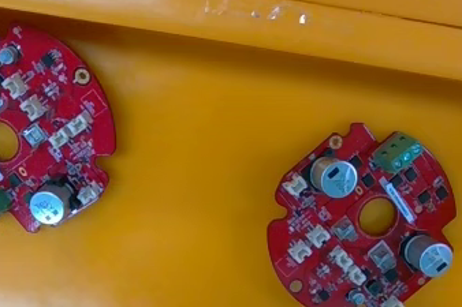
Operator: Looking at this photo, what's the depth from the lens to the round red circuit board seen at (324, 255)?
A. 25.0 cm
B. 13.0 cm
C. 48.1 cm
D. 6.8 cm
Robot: A
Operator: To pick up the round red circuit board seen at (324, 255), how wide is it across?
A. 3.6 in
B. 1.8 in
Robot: A
